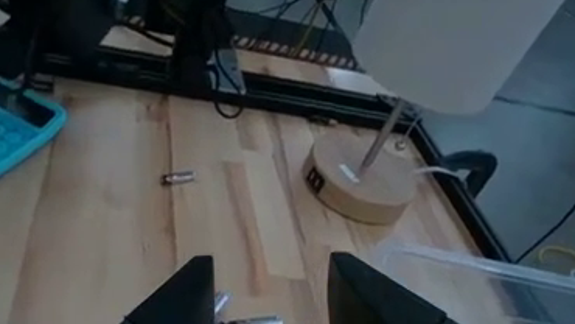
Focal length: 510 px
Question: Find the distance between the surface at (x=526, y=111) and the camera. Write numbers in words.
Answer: three hundred fifty-eight centimetres

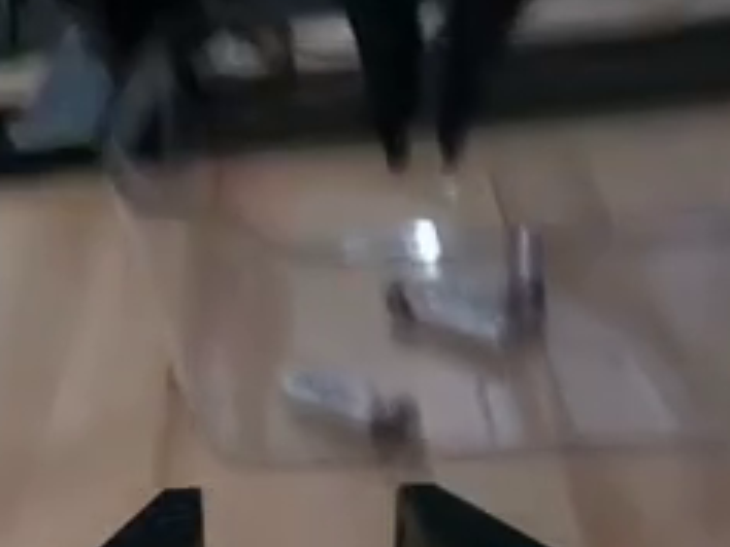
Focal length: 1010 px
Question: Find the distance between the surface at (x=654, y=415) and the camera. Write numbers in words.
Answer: thirty-five centimetres

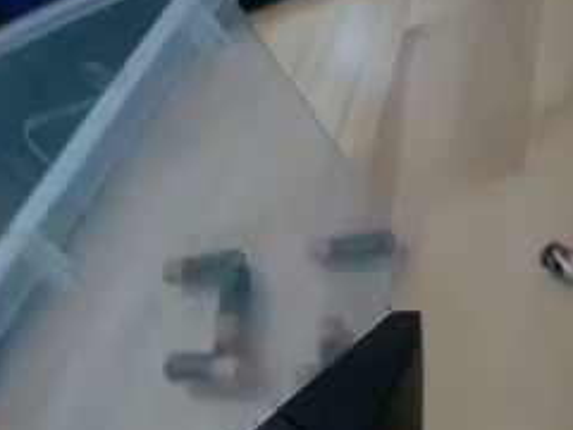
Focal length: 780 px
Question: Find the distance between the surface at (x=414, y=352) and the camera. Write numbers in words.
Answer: nine centimetres

